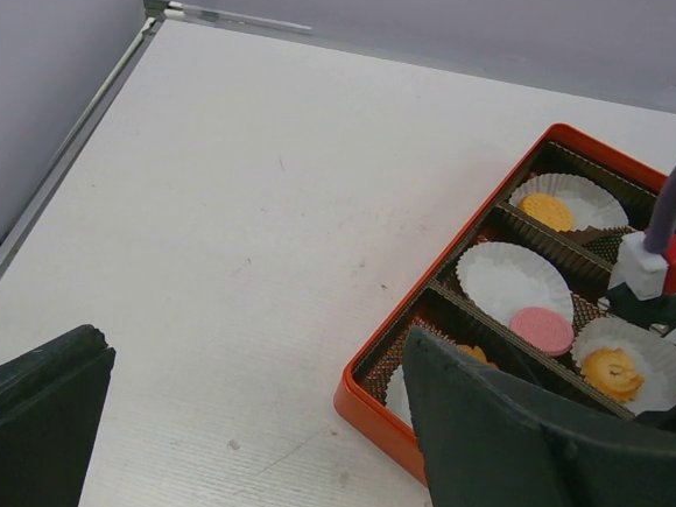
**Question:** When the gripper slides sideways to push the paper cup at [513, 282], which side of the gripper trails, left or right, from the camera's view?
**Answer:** Left.

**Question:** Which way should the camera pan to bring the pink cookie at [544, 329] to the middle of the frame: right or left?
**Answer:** Right.

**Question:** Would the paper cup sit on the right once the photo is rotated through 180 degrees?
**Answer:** No.

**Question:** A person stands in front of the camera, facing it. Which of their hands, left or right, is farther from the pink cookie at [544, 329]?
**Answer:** Right.

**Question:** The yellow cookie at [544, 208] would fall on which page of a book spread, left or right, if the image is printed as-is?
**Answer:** Right.

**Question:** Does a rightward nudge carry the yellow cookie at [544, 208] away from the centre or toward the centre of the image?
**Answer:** Away from the centre.

